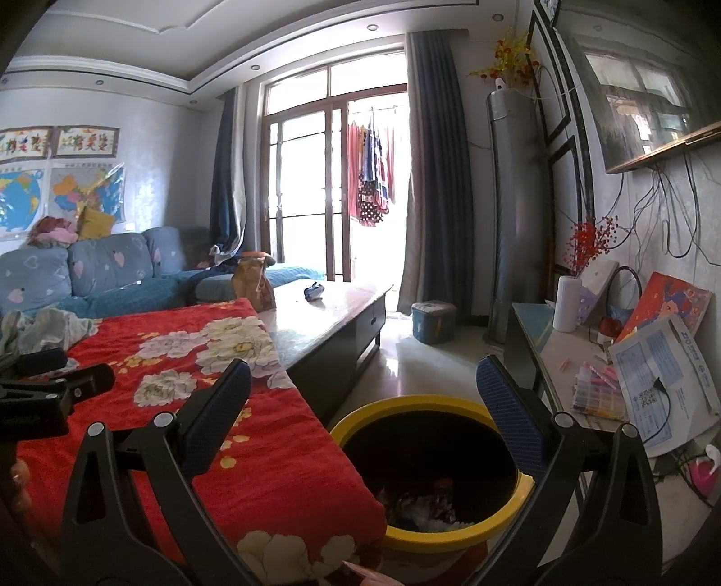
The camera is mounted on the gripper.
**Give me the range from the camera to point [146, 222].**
2482 millimeters.

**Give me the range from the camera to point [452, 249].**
2015 millimeters.

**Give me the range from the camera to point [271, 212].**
2937 millimeters.

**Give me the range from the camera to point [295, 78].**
2504 millimeters.

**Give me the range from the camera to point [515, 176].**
1501 millimeters.

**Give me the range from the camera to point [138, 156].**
2205 millimeters.

